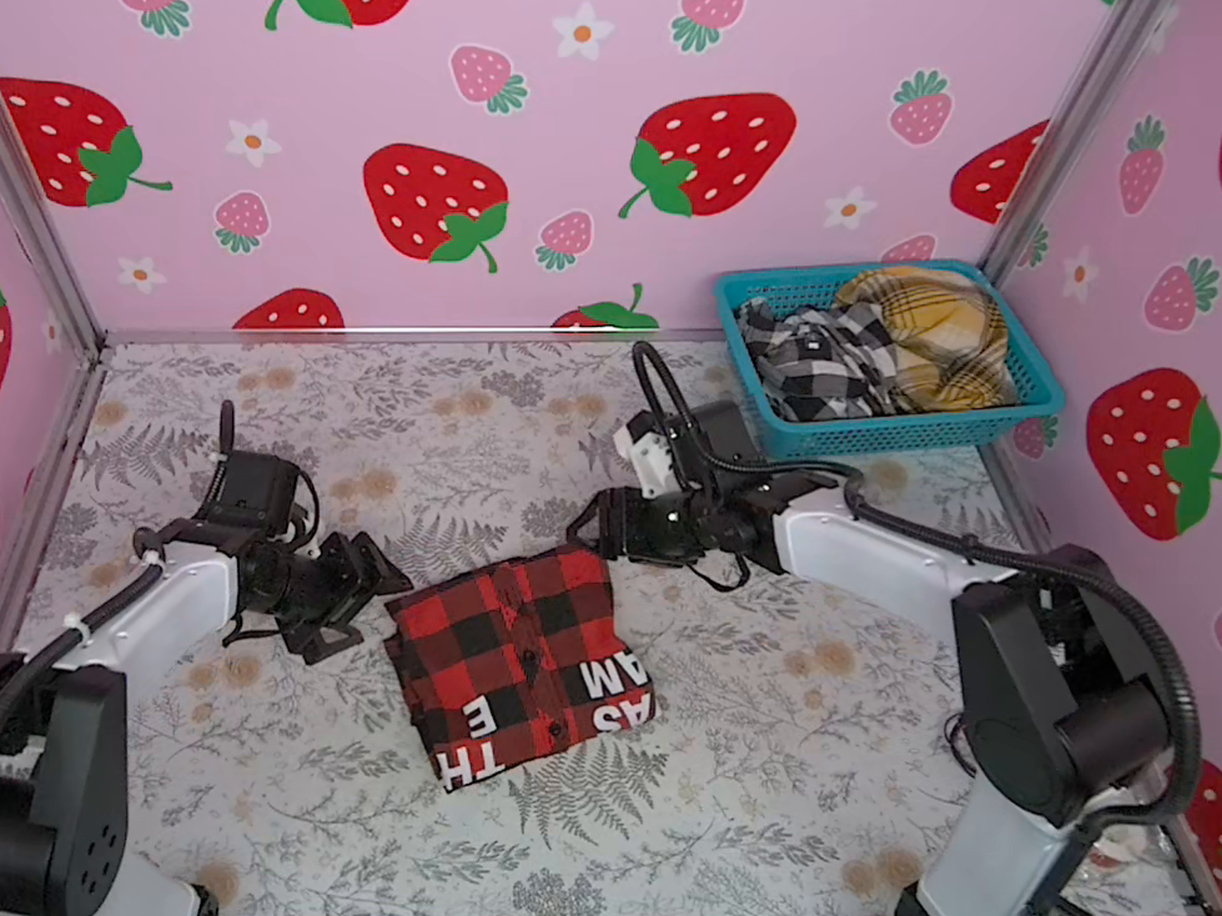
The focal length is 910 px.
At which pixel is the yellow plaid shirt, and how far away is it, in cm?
(950, 337), 108.6 cm
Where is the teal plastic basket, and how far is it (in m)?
(931, 352), 1.100 m
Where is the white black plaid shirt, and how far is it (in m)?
(844, 345), 1.101 m
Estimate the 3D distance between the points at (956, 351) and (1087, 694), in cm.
67.0
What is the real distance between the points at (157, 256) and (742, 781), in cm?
92.0
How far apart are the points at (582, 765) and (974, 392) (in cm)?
62.2
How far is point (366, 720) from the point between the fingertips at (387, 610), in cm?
11.3
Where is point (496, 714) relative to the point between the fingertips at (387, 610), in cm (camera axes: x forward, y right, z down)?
-4.8, 10.6, 8.7
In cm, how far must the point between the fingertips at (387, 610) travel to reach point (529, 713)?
16.9
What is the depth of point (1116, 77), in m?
0.951
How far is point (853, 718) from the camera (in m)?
0.904
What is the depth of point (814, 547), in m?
0.646
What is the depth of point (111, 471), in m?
1.097
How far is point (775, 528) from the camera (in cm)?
68.2
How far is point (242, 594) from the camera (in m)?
0.664
